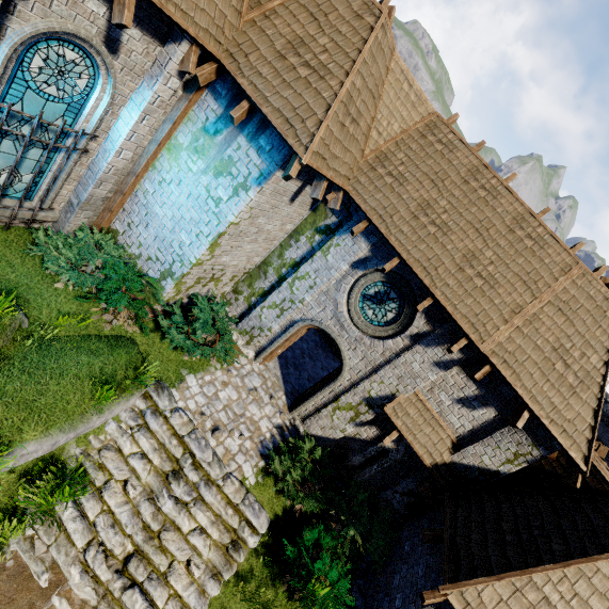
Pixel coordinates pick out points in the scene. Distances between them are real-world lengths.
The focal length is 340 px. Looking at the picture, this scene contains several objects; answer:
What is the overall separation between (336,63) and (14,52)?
18.8 ft

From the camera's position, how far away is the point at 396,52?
8.98 meters

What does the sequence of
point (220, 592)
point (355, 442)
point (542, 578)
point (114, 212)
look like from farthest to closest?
point (355, 442) → point (114, 212) → point (220, 592) → point (542, 578)

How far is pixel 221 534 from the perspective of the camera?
7.88m

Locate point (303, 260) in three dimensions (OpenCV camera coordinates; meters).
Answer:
(-0.03, -1.36, 10.57)

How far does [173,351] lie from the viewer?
9499mm

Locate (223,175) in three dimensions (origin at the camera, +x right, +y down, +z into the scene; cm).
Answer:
(-189, -300, 789)

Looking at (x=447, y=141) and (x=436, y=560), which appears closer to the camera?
(x=436, y=560)

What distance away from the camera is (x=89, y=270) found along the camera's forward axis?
8.83 m

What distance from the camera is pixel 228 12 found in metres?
6.88

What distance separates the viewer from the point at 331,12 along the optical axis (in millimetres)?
7493

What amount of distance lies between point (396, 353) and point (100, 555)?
8.04 meters

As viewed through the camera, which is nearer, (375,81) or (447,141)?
(375,81)

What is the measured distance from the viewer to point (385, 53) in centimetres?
842

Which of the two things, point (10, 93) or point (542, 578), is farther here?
point (542, 578)

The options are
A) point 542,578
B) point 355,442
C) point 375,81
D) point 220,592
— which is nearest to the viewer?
point 542,578

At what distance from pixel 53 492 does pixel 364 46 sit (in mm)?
10871

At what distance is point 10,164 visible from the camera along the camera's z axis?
6.90 m

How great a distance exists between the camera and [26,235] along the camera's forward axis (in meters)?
8.07

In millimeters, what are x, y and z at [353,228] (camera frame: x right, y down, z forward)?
(1314, -2027, 9097)

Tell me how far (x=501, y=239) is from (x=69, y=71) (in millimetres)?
10333

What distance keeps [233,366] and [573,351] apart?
9192 millimetres

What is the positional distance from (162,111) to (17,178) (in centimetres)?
341
